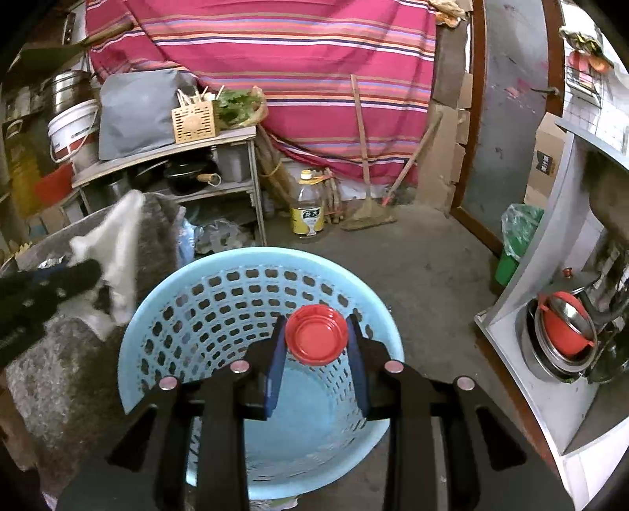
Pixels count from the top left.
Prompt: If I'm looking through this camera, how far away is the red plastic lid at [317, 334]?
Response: about 11.8 centimeters

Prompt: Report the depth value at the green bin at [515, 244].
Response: about 60.4 centimeters

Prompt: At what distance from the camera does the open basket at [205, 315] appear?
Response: about 27.6 centimeters

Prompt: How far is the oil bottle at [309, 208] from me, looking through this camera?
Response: about 106.3 centimeters

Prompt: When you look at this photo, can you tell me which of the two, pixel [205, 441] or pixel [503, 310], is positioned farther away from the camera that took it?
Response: pixel [503, 310]

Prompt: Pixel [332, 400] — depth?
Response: about 32.5 centimeters

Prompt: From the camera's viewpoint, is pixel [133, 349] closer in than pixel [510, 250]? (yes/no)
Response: yes

